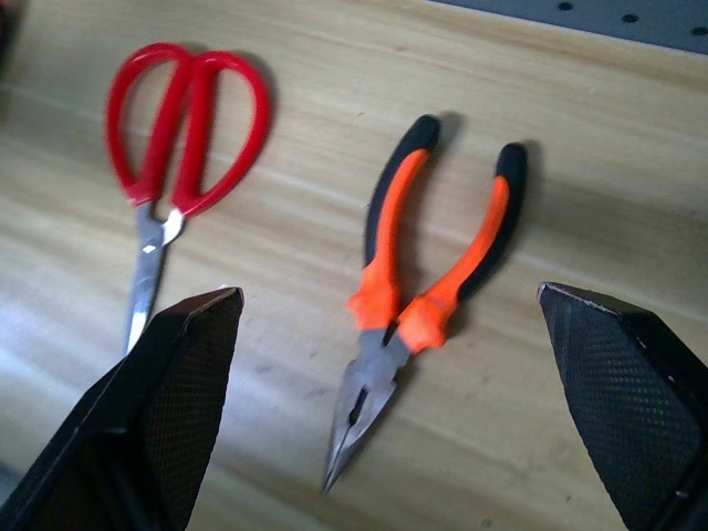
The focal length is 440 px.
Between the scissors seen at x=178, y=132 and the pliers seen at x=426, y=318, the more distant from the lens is the scissors.
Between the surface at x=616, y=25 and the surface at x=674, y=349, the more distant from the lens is the surface at x=616, y=25.
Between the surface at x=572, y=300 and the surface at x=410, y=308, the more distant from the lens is the surface at x=410, y=308.
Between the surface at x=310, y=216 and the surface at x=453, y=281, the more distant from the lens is the surface at x=310, y=216.
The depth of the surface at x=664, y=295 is 0.168 m.
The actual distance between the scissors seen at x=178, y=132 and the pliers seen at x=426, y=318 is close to 0.158 m.
